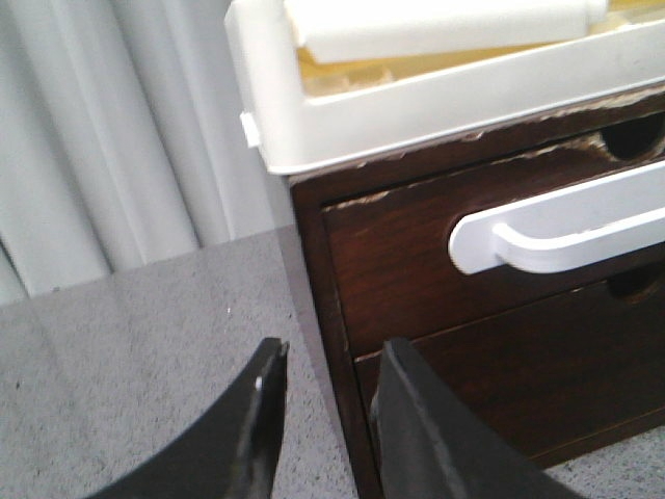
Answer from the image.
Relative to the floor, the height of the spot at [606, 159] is 18.4 centimeters.
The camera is 27.2 centimeters above the floor.
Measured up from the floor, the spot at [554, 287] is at 12.3 centimeters.
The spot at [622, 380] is 4.9 centimeters above the floor.
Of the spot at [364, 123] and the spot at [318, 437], the spot at [318, 437] is lower.
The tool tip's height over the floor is 19.9 centimeters.
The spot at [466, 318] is 12.1 centimeters above the floor.
